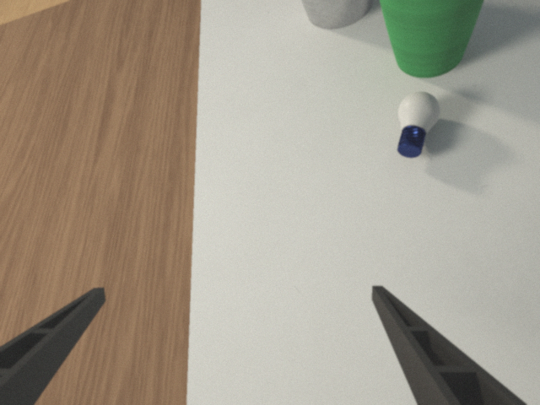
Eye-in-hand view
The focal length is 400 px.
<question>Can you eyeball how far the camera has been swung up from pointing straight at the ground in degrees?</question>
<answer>34</answer>
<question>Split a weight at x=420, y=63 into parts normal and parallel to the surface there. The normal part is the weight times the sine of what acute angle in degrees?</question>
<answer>10</answer>
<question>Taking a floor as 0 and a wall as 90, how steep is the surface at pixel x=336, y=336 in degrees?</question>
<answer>0</answer>
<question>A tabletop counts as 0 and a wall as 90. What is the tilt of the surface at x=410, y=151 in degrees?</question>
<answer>90</answer>
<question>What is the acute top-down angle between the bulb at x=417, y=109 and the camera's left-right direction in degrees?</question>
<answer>69</answer>
